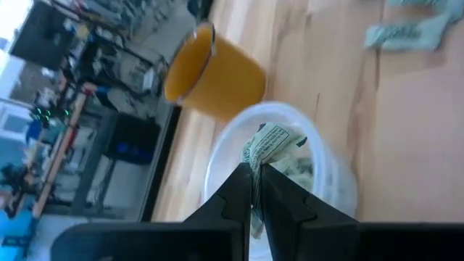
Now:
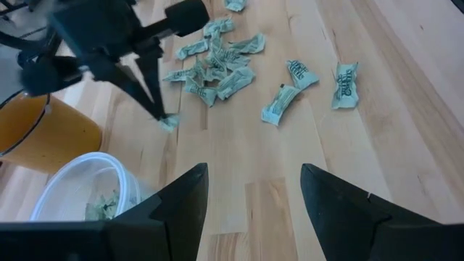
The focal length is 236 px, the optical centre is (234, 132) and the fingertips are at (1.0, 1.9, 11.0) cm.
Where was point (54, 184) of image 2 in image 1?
[228, 134]
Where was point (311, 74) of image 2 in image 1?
out of view
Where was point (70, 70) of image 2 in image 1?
out of view
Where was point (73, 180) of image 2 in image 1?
[247, 131]
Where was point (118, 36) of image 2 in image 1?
out of view
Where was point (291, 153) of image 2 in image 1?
out of view
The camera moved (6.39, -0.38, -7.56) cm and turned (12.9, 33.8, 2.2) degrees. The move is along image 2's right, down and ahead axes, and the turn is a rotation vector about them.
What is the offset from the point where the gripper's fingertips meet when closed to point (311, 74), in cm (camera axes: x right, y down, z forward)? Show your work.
Match in image 1: out of view, so can't triangulate
Depth by eye ≈ 28.5 cm
Right of the camera = (x - centre x) × depth / focal length = (311 - 234) × 28.5 / 236 = 9.3 cm
Down from the camera = (y - centre y) × depth / focal length = (74 - 132) × 28.5 / 236 = -7.0 cm
Offset = (right, down, depth) - fingertips = (9.3, -7.0, 28.5) - (1.0, 1.9, 11.0) = (8.3, -8.9, 17.5) cm
Between the fingers? no
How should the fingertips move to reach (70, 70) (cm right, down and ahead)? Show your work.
Match in image 1: out of view, so can't triangulate
Depth by eye ≈ 22.9 cm
Right of the camera ≈ -16.1 cm
Down from the camera ≈ -6.1 cm
Offset = (right, down, depth) - fingertips = (-16.1, -6.1, 22.9) - (1.0, 1.9, 11.0) = (-17.1, -8.0, 11.9) cm
Between the fingers? no
